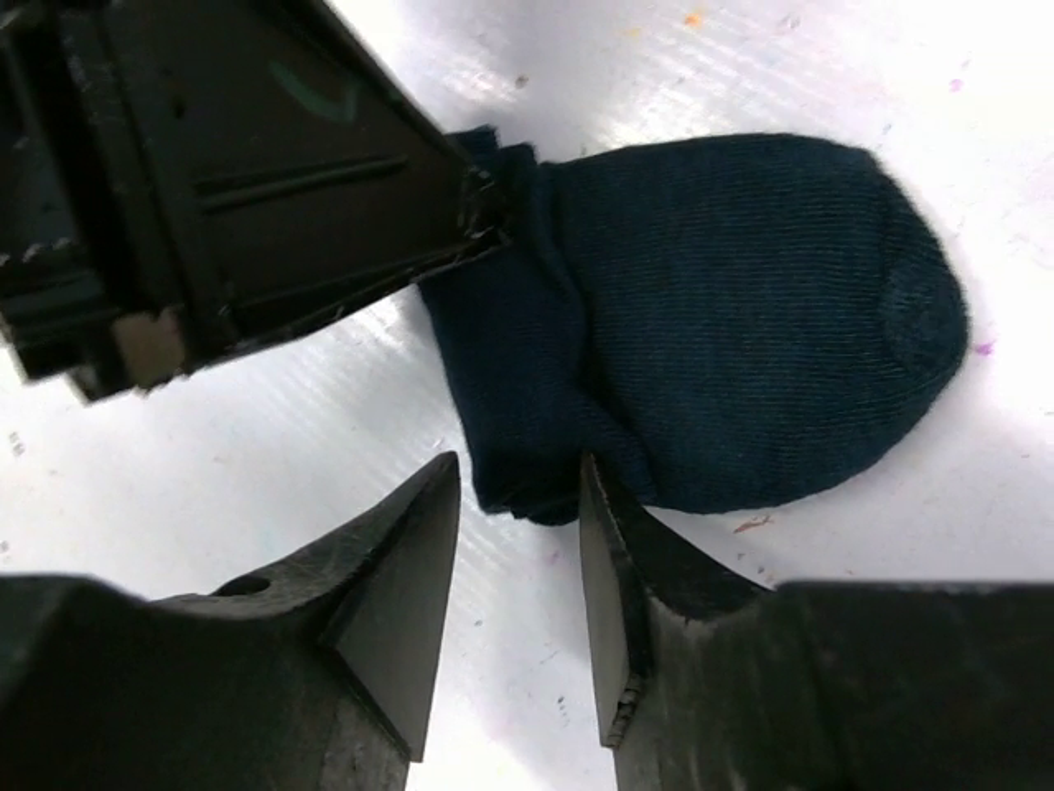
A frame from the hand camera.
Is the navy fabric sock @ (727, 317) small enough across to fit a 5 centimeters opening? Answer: no
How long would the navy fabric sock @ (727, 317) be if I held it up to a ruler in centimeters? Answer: ~11.8 centimeters
